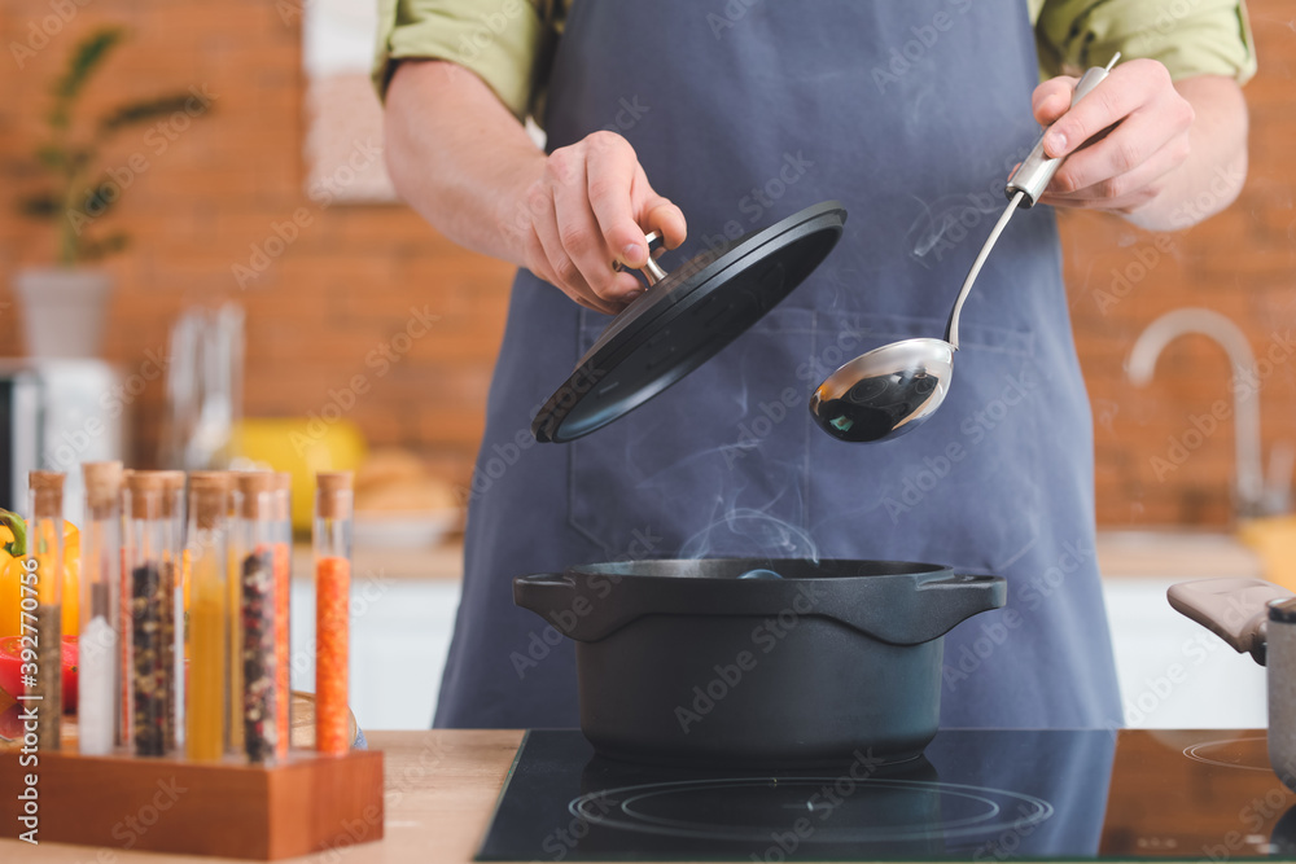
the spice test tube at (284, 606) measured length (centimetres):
14.4
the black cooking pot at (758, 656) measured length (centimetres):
27.1
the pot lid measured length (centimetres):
23.8
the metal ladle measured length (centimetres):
30.9
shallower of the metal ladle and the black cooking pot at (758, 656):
black cooking pot
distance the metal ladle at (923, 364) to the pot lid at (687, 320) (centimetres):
16.8
